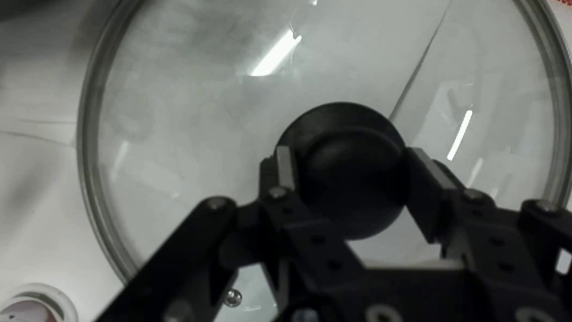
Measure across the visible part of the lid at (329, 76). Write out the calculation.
Real span: about 24.3 cm
Endpoints: (80, 120), (560, 36)
Span in the image = sqrt((560 - 80)^2 + (120 - 36)^2) = 487 px
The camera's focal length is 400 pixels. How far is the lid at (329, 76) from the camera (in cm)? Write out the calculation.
Distance from the camera = focal length * real span / span in the image = 400 * 24.3 / 487 = 20.0 cm
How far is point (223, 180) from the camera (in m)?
0.216
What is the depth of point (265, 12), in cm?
19.9
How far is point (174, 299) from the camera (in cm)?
8.4
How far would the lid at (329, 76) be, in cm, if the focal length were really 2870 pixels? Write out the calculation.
Distance from the camera = focal length * real span / span in the image = 2870 * 24.3 / 487 = 143.2 cm
